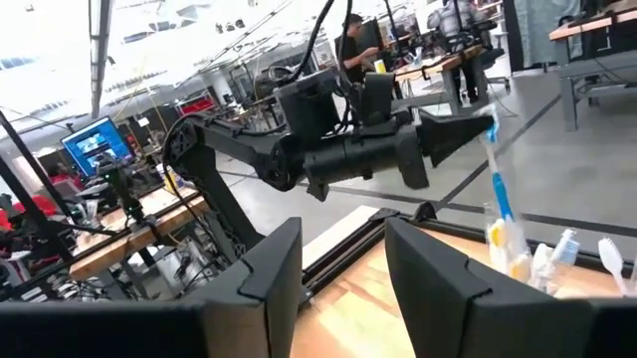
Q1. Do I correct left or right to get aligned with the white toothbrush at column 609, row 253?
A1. right

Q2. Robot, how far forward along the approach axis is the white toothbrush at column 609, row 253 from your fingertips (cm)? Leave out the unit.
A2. 16.6

